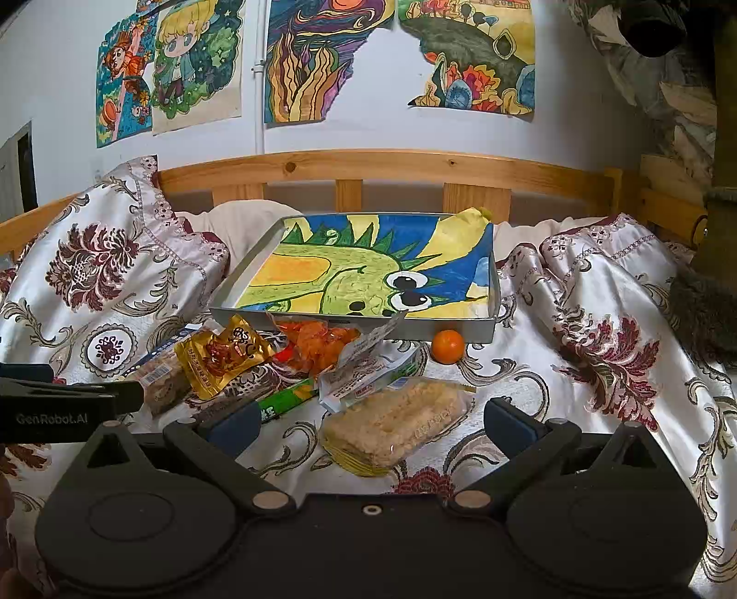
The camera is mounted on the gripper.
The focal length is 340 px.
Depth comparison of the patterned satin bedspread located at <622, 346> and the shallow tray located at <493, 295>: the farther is the shallow tray.
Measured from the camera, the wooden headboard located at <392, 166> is 545 millimetres away.
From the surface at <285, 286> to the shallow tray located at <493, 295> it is 282 millimetres.
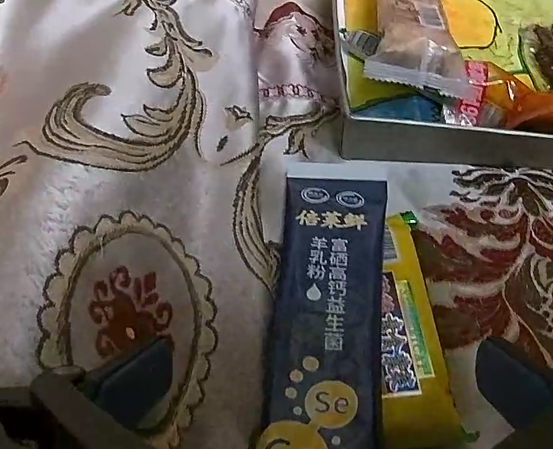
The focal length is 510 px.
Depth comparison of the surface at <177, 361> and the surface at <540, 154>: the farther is the surface at <540, 154>.
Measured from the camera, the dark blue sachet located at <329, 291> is 180 millimetres away.
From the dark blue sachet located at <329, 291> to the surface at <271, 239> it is 36 millimetres.
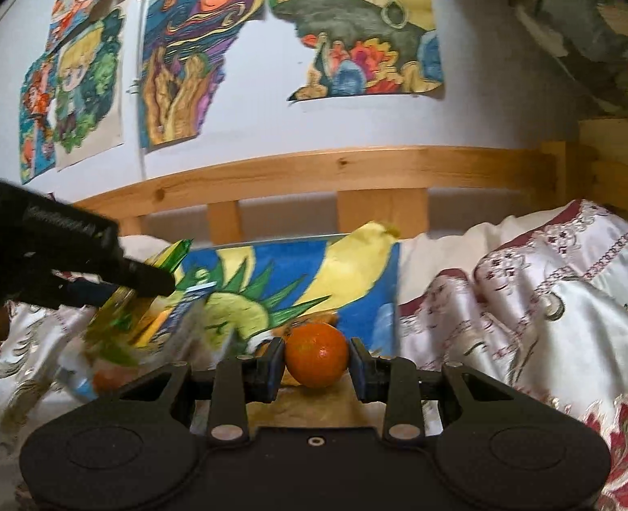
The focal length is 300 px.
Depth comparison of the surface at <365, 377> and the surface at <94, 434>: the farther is the surface at <365, 377>.
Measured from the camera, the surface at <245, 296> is 342 millimetres away.
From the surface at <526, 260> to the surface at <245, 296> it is 290 millimetres.
